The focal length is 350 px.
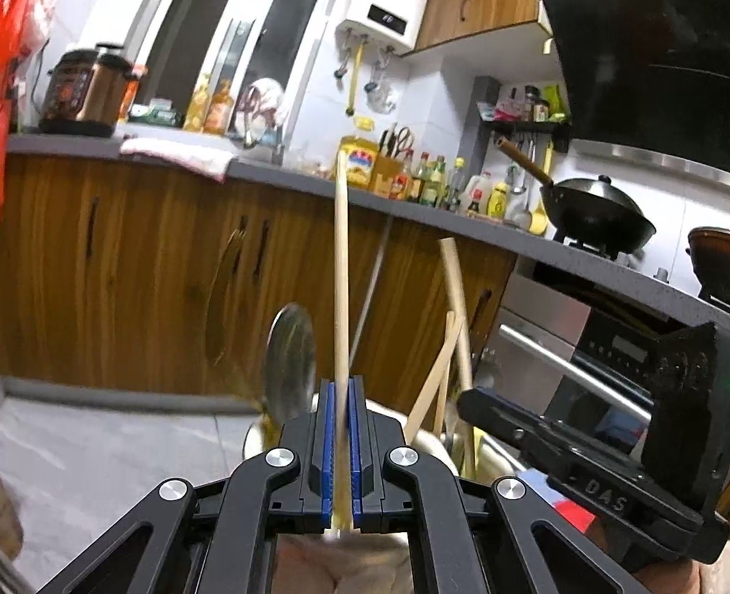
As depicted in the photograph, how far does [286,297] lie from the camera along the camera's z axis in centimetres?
97.9

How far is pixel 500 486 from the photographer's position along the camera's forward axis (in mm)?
68

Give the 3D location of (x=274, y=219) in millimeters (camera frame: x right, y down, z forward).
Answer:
(-239, -208, 883)

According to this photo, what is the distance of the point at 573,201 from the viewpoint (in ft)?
2.327

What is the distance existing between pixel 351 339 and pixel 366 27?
4.250 ft

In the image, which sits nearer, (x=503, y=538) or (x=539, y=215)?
(x=503, y=538)

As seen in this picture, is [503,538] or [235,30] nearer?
[503,538]

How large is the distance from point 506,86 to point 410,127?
1.684 feet

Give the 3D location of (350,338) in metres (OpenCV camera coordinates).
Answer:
(-0.047, 0.138, 1.137)

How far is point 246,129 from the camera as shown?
1.023m

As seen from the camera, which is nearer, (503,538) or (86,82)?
(503,538)

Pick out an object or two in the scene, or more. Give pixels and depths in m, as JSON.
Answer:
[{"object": "chopstick", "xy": [341, 272], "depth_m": 0.153}]

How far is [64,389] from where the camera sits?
2.344ft

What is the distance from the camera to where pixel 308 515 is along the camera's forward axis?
2.56 inches

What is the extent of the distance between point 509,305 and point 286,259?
59.4cm

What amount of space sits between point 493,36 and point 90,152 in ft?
4.386

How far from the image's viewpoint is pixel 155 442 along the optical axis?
796 millimetres

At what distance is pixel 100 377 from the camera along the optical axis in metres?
0.765
